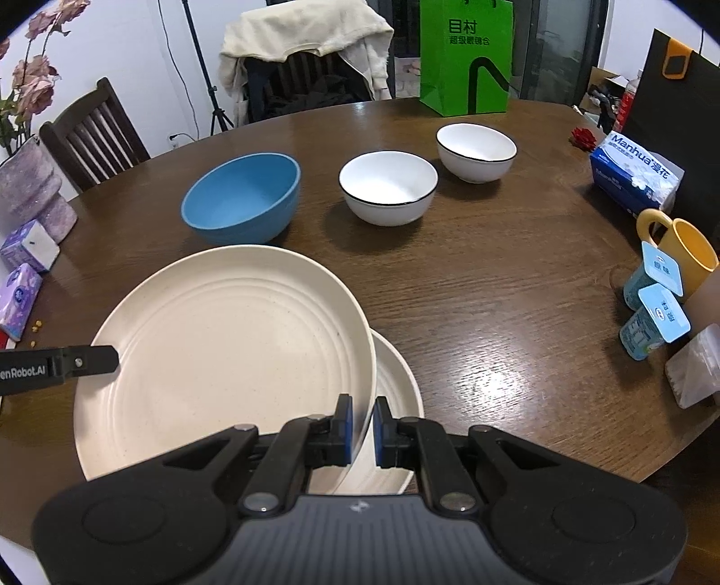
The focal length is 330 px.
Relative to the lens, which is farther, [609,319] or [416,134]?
[416,134]

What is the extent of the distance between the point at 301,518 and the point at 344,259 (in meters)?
0.335

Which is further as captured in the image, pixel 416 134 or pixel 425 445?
pixel 416 134

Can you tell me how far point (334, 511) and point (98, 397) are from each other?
18.7 cm

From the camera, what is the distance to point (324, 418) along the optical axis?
107 mm

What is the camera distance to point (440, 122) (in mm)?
547

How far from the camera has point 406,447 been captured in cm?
9.4

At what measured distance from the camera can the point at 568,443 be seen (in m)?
0.246

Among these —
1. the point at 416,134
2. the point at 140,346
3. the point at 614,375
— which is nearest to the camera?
the point at 140,346

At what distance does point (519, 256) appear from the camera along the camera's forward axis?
357mm

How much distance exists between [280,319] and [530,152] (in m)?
0.549

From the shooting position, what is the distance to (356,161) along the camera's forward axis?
1.239 ft

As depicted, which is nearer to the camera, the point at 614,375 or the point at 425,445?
the point at 425,445

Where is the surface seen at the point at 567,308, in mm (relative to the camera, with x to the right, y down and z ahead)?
(225, -18, 317)

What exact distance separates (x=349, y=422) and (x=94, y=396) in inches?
6.49

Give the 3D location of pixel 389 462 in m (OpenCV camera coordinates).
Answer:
(0.008, 0.042, 0.096)

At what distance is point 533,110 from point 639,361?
64.2 cm

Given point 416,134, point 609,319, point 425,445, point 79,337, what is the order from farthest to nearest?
point 416,134 > point 79,337 > point 609,319 > point 425,445

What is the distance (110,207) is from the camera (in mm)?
508

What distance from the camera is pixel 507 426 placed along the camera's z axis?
261mm

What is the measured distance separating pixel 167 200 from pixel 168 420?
473mm

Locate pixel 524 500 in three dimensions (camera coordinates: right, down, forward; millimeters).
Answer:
(31, 34, 53)

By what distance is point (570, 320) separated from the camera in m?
0.309
